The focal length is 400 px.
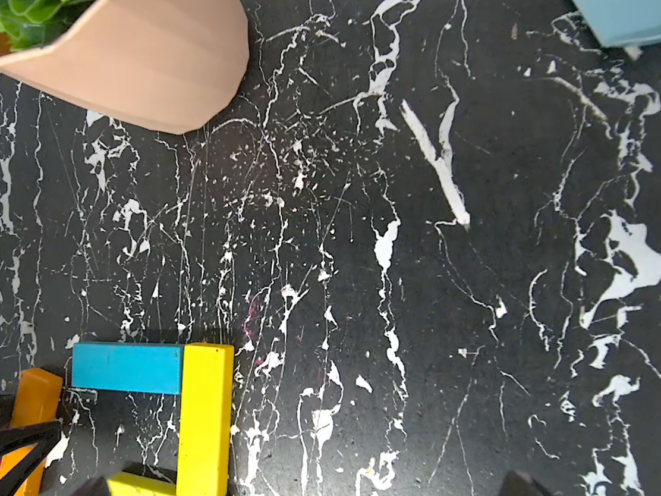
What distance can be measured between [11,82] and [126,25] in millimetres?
256

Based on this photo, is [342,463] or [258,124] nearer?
[342,463]

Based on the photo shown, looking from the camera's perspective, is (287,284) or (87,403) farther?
(87,403)

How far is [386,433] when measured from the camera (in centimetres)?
23.3

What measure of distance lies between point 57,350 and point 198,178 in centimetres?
17.0

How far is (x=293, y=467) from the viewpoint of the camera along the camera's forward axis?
244 millimetres

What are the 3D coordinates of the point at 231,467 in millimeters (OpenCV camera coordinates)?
(-66, 135, 253)

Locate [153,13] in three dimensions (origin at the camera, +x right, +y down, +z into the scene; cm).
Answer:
(-8.1, -9.8, 18.2)

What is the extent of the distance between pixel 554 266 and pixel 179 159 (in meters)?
0.25

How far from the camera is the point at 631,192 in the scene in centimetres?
21.7

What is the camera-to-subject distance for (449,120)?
24.5 centimetres

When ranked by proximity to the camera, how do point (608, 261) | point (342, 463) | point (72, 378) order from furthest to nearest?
point (72, 378) > point (342, 463) > point (608, 261)

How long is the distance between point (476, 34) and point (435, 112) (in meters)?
0.05

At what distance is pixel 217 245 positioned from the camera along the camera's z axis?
274mm

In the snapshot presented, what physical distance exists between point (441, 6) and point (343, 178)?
0.370 ft

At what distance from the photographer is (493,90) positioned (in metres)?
0.24

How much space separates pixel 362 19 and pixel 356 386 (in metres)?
0.22

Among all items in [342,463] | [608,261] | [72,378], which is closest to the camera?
[608,261]

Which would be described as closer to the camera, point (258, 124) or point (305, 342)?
point (305, 342)

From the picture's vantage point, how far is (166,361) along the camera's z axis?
10.14 inches

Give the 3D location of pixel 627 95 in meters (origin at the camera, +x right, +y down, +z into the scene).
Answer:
(0.156, -0.074, 0.223)

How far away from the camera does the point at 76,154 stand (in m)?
0.31

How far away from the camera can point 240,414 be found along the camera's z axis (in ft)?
0.84
